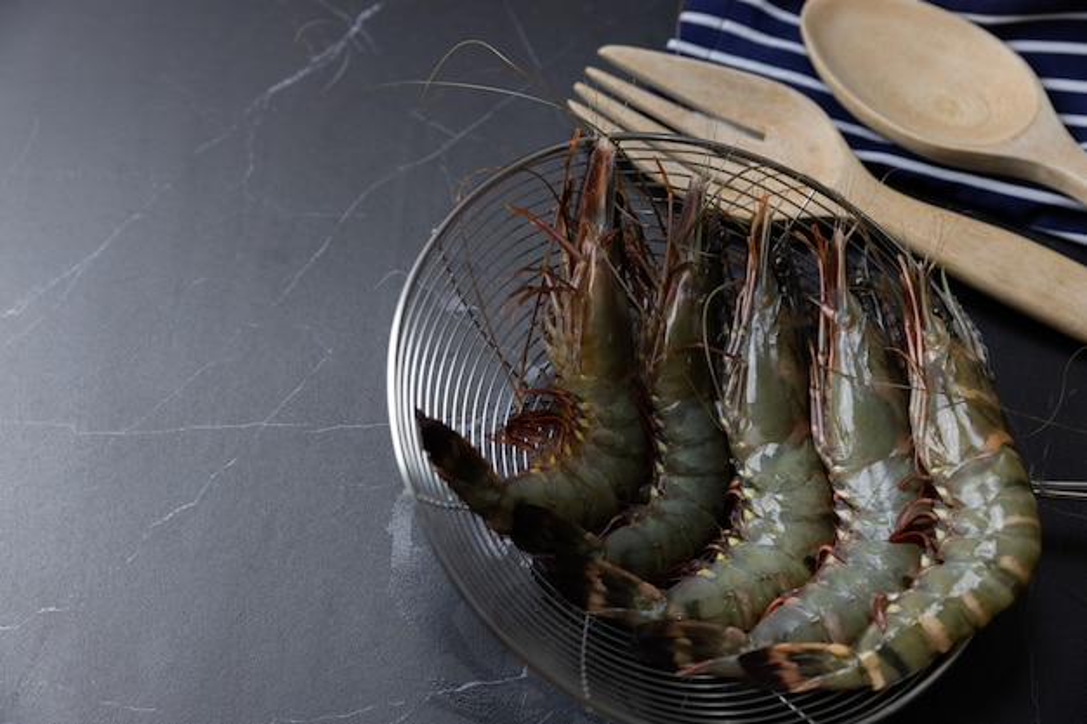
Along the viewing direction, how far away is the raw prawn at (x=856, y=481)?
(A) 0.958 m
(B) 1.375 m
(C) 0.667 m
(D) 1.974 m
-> C
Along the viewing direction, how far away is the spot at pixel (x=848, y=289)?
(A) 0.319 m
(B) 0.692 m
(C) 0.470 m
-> B
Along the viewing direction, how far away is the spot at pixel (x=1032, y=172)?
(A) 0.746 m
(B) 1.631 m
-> A
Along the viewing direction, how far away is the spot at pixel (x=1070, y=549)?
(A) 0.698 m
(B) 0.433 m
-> A
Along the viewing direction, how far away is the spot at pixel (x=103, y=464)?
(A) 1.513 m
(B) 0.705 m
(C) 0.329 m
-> B
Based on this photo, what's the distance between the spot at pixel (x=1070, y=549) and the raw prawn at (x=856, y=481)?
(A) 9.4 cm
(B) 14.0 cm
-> A
